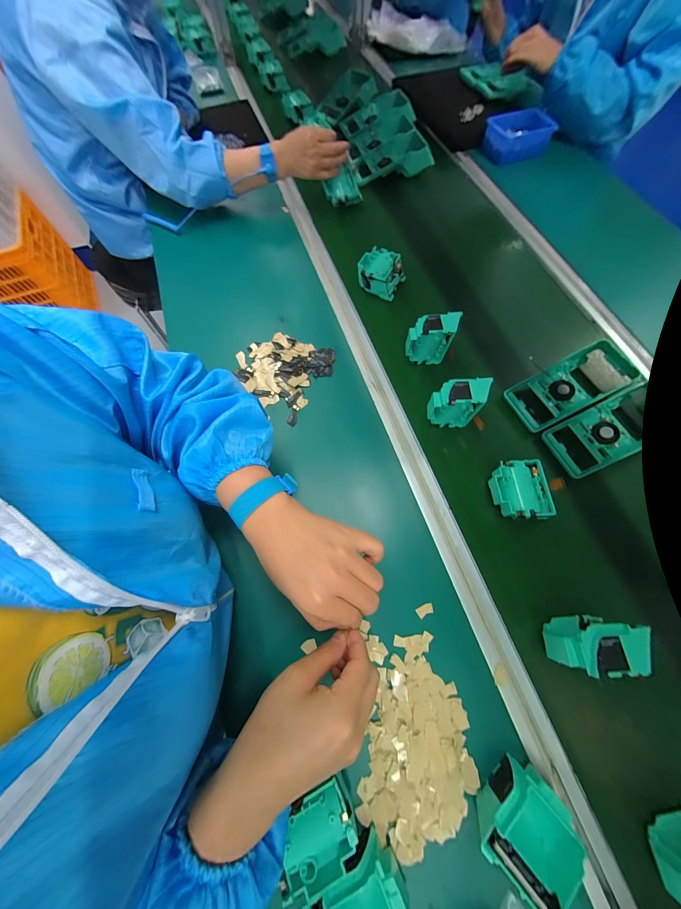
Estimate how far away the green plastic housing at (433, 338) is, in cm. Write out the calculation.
Opposite edges: (408, 359), (461, 312)
True size ≈ 11.6 cm
Apparent size = √((461 − 408)² + (359 − 312)²) = 71 px
Focal length ≈ 290 px
Depth = focal length × true size ÷ apparent size = 290 × 11.6 ÷ 71 = 47.4 cm
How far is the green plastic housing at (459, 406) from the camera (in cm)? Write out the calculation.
Opposite edges: (427, 403), (486, 403)
True size ≈ 8.5 cm
Apparent size = 486 − 427 = 59 px
Depth = focal length × true size ÷ apparent size = 290 × 8.5 ÷ 59 = 41.8 cm
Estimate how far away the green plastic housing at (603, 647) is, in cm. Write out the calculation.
Opposite edges: (544, 647), (651, 647)
True size ≈ 11.6 cm
Apparent size = 651 − 544 = 107 px
Depth = focal length × true size ÷ apparent size = 290 × 11.6 ÷ 107 = 31.4 cm
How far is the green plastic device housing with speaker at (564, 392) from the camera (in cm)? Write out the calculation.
Opposite edges: (515, 414), (625, 358)
True size ≈ 19.4 cm
Apparent size = √((625 − 515)² + (414 − 358)²) = 123 px
Depth = focal length × true size ÷ apparent size = 290 × 19.4 ÷ 123 = 45.7 cm
